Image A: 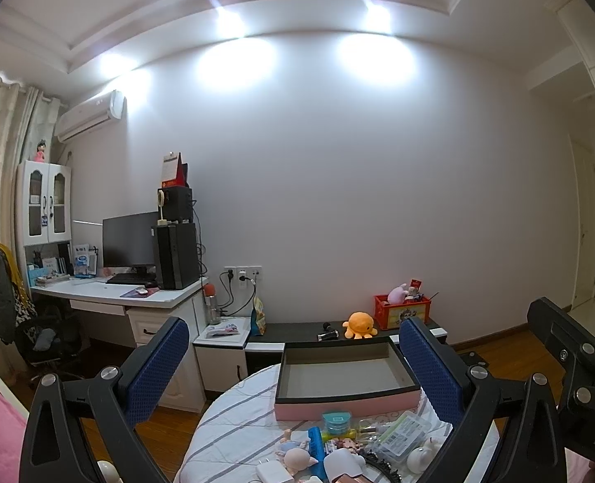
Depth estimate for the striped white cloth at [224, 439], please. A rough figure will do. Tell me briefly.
Roughly 33 cm from the viewpoint.
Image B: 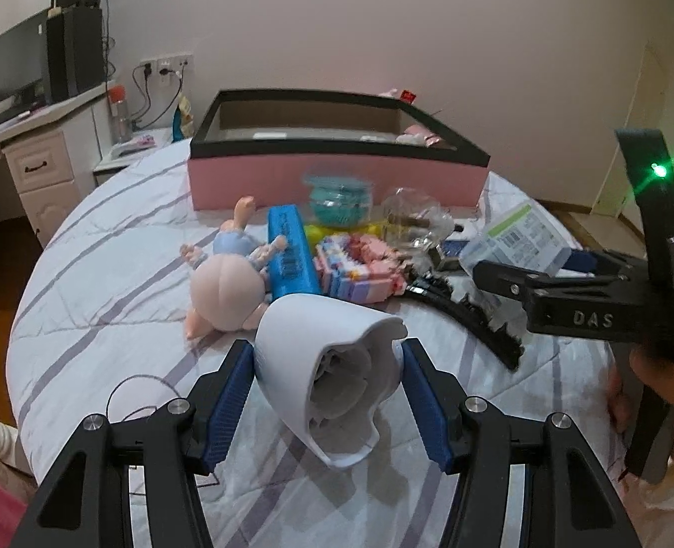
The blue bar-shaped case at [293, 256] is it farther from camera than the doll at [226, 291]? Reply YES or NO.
YES.
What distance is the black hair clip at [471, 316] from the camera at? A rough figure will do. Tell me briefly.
18 cm.
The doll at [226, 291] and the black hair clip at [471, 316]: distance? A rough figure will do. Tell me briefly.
Roughly 14 cm in a straight line.
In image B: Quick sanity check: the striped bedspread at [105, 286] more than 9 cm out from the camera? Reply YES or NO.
YES.
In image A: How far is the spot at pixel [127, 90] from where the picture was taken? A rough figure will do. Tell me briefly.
About 154 cm.
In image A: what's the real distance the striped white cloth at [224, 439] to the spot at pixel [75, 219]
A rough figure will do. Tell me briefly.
~235 cm
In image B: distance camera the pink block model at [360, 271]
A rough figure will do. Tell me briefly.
Estimated at 17 cm.
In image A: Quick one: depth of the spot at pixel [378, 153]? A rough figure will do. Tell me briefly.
154 cm, roughly.
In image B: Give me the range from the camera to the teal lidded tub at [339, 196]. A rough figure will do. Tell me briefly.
Roughly 19 cm from the viewpoint.
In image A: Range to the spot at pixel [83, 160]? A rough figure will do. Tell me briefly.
Estimated at 160 cm.
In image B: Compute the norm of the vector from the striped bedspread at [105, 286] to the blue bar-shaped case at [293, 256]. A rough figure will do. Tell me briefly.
12 cm or so.
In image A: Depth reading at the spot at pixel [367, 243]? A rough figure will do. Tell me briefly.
About 158 cm.
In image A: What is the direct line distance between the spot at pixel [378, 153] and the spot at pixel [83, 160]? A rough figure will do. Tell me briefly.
It comes to 246 cm.
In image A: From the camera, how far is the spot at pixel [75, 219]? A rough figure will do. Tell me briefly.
Roughly 164 cm.
